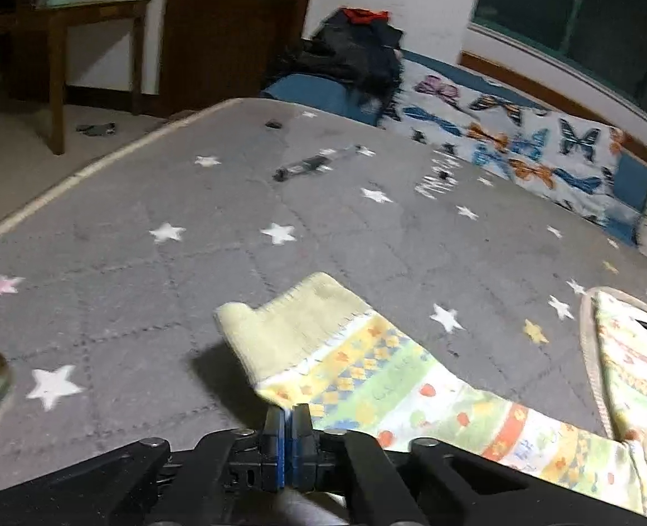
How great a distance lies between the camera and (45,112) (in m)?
2.247

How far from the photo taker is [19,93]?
240.7 cm

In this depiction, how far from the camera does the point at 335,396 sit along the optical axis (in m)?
0.184

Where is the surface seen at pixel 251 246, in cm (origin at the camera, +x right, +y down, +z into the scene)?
(-4.8, -1.1, 27.4)

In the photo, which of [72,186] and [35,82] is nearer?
[72,186]

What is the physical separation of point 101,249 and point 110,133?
2216 mm

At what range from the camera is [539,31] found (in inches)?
83.30

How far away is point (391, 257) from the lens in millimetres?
303

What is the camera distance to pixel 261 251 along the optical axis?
272 millimetres

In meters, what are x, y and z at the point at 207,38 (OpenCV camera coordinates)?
(-0.617, -1.294, 2.045)

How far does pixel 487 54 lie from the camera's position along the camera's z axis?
6.943 feet

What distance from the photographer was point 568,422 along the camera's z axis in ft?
0.685

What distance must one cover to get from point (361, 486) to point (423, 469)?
0.69 inches

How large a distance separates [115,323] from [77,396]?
0.049 m

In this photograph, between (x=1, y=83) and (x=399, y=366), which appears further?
(x=1, y=83)

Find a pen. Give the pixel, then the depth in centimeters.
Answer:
(318, 160), 40.4 centimeters

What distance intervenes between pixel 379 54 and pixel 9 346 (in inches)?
68.30

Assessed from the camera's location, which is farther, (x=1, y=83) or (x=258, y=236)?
(x=1, y=83)
